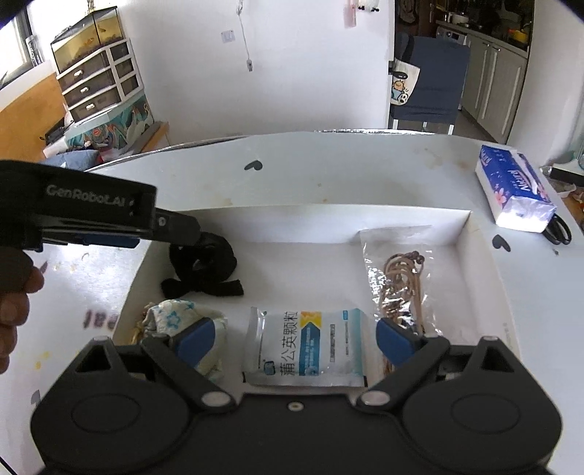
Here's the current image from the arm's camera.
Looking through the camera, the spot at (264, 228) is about 0.270 metres away.
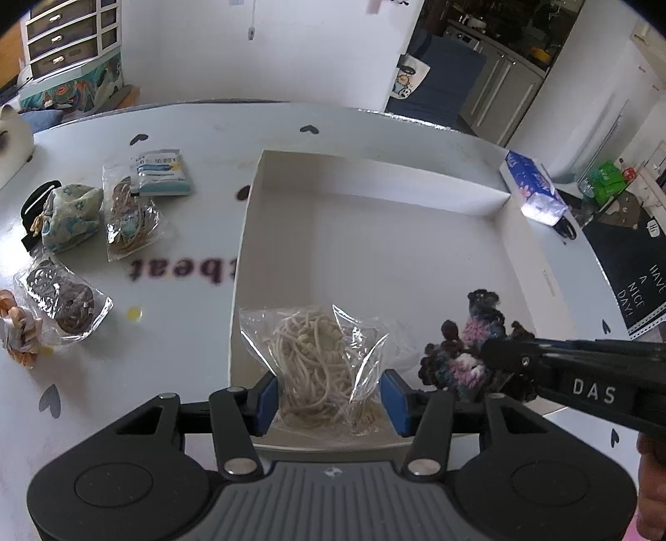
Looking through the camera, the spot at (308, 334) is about 0.163 metres away.
